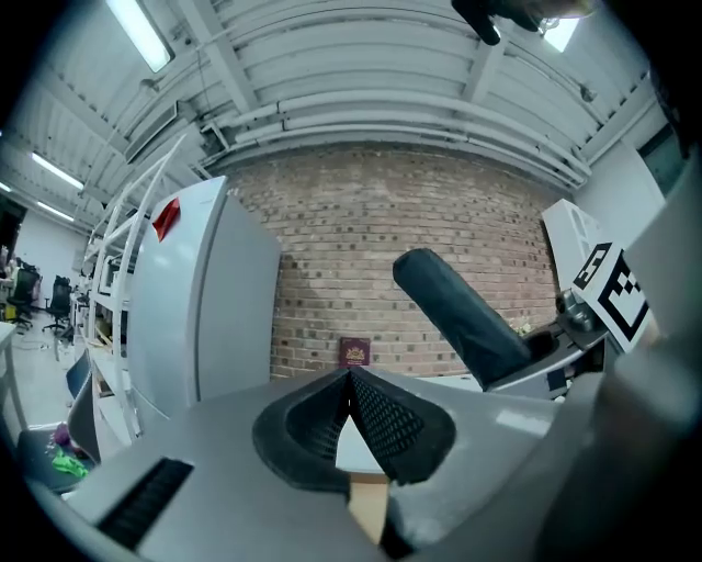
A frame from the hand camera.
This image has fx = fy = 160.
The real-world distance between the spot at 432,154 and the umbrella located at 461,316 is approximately 163cm.
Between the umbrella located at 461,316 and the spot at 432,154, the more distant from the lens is the spot at 432,154.
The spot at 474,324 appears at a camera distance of 14cm.
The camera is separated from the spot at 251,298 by 70cm.
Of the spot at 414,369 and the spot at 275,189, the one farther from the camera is the spot at 275,189.
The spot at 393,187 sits 109cm from the camera.
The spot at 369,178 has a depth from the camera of 112cm.
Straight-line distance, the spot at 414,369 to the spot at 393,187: 121cm.
